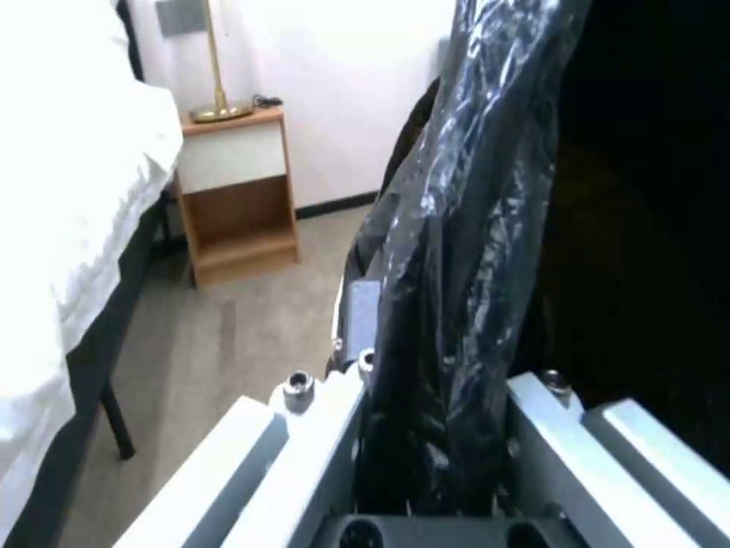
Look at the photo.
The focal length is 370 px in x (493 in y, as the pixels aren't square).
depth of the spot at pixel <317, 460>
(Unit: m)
Approx. 0.07 metres.
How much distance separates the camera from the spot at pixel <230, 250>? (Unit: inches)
Approx. 58 inches.
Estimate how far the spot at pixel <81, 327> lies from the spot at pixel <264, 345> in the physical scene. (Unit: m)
Approx. 0.59 metres.
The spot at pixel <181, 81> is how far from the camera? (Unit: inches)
Approx. 61 inches.
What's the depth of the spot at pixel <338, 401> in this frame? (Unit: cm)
Approx. 9 centimetres.
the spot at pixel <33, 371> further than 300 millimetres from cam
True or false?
True.
